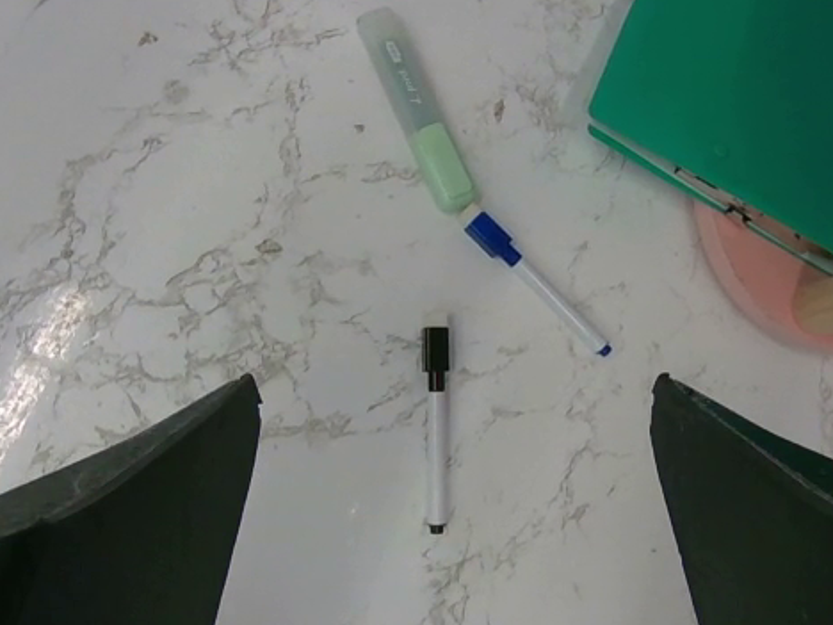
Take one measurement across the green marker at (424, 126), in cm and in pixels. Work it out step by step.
Real size ≈ 12.2 cm
Edge pixels: (372, 10), (461, 209)
Apparent size = √((461 − 372)² + (209 − 10)²) = 218 px
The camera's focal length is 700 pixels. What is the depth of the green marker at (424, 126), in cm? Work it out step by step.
Distance = focal length × real size ÷ apparent size = 700 × 12.2 ÷ 218 = 39.2 cm
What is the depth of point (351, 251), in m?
0.37
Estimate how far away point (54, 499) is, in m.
0.09
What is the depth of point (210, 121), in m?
0.36
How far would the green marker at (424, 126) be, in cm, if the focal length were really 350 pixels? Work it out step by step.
Distance = focal length × real size ÷ apparent size = 350 × 12.2 ÷ 218 = 19.6 cm
